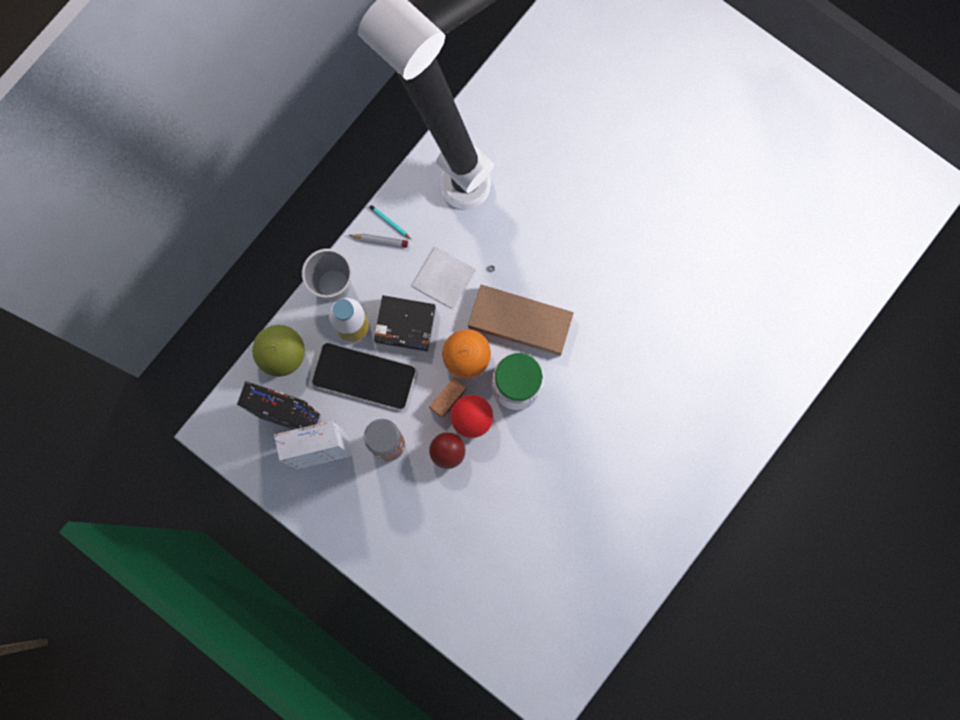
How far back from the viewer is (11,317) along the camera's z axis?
8.607 feet

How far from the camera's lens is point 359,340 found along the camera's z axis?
6.101 ft

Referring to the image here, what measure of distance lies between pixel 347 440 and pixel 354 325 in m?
0.19

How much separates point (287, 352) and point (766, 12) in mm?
941

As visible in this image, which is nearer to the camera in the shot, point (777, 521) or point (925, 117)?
point (925, 117)

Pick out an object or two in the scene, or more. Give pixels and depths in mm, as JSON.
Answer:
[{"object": "can", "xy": [384, 440], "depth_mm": 1713}, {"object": "phone", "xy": [364, 376], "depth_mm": 1855}]

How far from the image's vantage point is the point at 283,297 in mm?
2632

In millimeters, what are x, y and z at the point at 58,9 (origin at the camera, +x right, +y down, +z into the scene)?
(-978, -814, 2741)

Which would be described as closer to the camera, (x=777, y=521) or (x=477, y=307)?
(x=477, y=307)

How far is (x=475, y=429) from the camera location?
5.881 ft

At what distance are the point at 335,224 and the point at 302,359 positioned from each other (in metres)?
0.89

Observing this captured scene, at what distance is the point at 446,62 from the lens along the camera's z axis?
272.2 cm

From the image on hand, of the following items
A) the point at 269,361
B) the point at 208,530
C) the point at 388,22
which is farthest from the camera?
the point at 208,530

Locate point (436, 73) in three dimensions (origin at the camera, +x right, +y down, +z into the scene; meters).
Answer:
(-0.049, -0.320, 1.318)

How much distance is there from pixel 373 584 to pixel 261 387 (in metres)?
0.36

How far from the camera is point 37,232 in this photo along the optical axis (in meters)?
1.80

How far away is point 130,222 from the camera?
205.0 centimetres

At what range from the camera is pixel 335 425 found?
1.69 m
